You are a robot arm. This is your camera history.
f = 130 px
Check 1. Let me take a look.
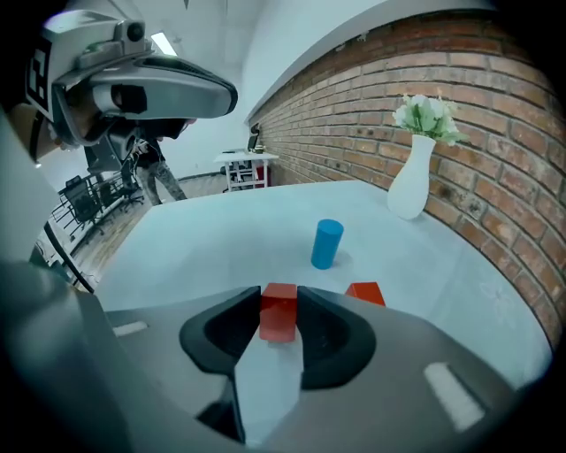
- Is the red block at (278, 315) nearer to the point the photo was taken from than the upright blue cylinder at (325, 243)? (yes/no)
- Yes.
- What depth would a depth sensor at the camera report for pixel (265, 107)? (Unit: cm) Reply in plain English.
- The distance from the camera to pixel (265, 107) is 154.8 centimetres.
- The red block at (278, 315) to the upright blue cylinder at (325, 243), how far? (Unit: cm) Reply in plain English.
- The direct distance between the red block at (278, 315) and the upright blue cylinder at (325, 243) works out to 9.2 centimetres.
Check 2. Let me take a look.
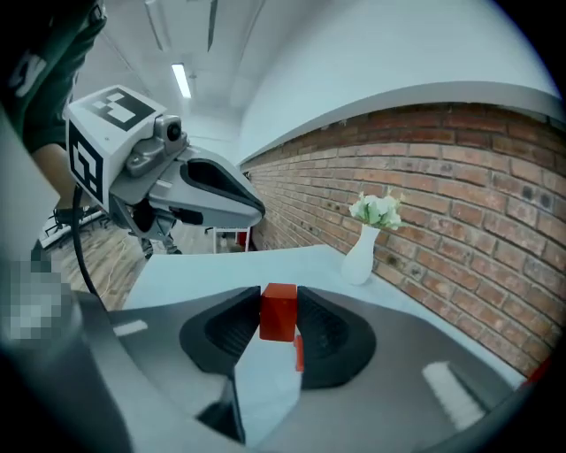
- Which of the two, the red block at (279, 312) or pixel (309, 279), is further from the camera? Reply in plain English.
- Ranking the red block at (279, 312) and pixel (309, 279) by depth, the farther comes out as pixel (309, 279).
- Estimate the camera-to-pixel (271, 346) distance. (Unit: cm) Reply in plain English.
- The camera sees pixel (271, 346) at a depth of 20.3 centimetres.
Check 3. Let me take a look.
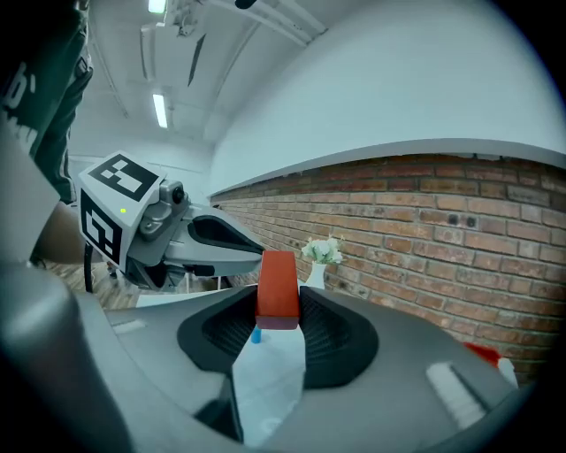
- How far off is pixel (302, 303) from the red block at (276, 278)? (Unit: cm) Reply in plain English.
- The red block at (276, 278) and pixel (302, 303) are 2.3 centimetres apart.
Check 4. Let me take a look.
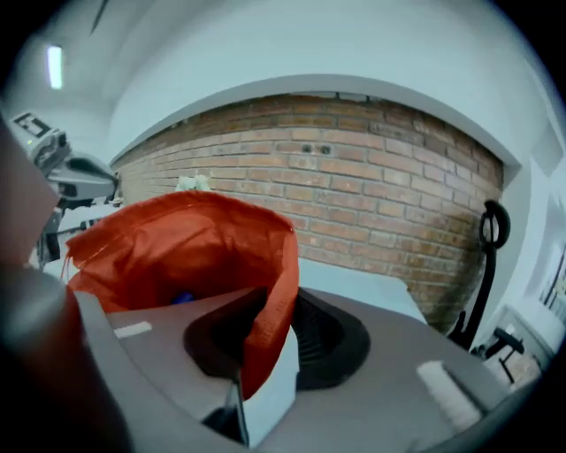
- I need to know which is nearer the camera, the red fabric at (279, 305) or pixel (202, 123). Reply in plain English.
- Comparing how far the red fabric at (279, 305) and pixel (202, 123) are from the camera, the nearer is the red fabric at (279, 305).
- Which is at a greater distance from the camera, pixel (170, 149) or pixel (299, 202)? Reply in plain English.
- Measured from the camera, the farther of pixel (170, 149) and pixel (299, 202) is pixel (170, 149).
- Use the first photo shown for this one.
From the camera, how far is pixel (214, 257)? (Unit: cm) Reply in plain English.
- The range from the camera to pixel (214, 257) is 18.2 centimetres.
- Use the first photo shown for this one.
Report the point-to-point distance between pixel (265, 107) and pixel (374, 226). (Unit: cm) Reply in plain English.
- From pixel (265, 107) to pixel (374, 226) it is 214.6 centimetres.
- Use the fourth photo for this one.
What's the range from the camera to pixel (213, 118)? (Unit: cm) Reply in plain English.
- From the lens, pixel (213, 118) is about 56.1 centimetres away.
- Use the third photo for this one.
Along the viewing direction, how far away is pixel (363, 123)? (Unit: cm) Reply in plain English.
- In camera coordinates, pixel (363, 123) has a depth of 40.1 centimetres.
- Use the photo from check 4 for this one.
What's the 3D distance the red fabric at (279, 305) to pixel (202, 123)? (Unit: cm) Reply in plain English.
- The red fabric at (279, 305) and pixel (202, 123) sit about 91.6 centimetres from each other.
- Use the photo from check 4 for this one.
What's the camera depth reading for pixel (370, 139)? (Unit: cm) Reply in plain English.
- In camera coordinates, pixel (370, 139) has a depth of 39.0 centimetres.
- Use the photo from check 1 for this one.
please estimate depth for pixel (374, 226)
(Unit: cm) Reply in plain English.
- Pixel (374, 226) has a depth from the camera of 24.6 centimetres.
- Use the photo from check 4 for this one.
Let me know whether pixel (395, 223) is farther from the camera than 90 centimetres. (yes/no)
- No.
